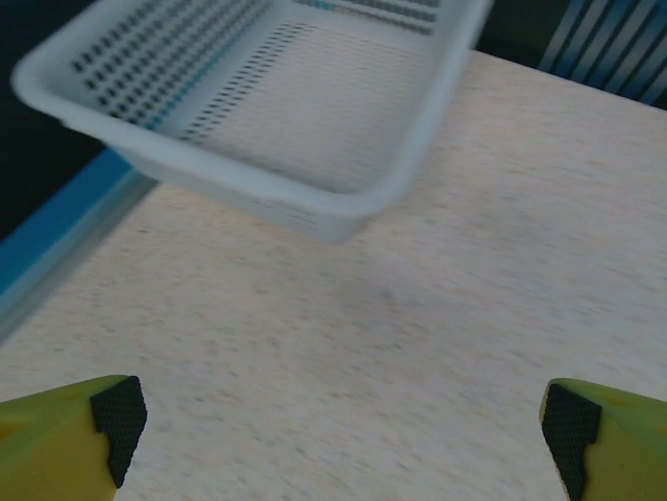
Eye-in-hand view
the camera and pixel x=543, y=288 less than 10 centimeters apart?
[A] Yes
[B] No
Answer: B
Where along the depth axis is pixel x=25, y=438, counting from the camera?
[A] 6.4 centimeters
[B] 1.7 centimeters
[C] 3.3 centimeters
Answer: A
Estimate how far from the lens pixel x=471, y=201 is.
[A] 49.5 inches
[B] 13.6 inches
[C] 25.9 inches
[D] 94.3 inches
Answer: B
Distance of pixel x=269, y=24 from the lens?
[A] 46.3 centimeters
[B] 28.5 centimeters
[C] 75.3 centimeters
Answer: A
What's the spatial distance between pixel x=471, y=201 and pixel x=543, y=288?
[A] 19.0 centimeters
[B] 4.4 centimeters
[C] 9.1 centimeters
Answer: C
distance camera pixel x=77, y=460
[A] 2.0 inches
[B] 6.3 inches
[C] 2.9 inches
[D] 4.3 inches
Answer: C
